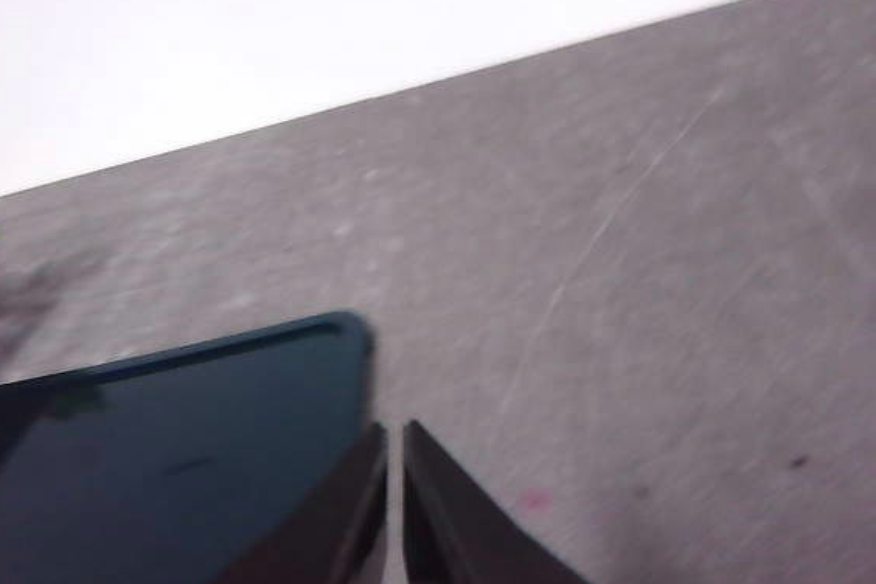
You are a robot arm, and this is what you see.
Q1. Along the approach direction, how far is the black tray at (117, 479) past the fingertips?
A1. 6.5 inches

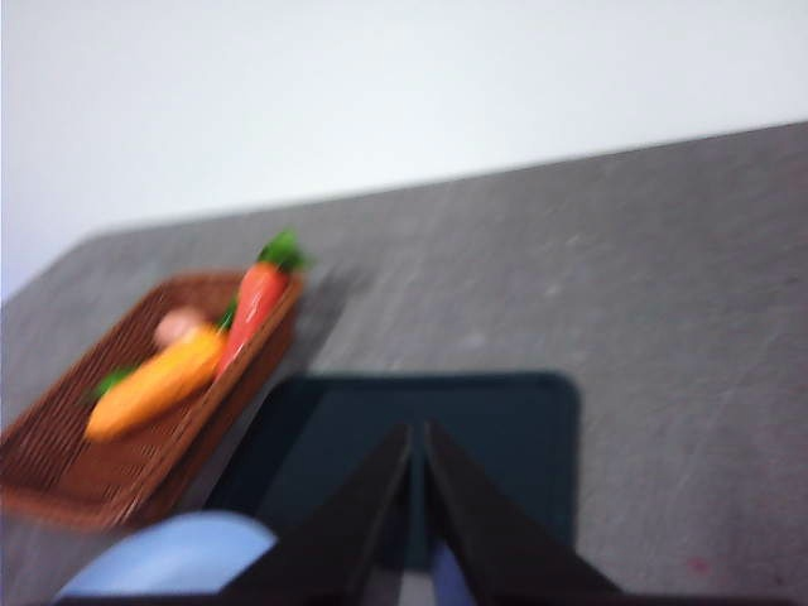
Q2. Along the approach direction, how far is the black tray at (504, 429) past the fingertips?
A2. 9.5 inches

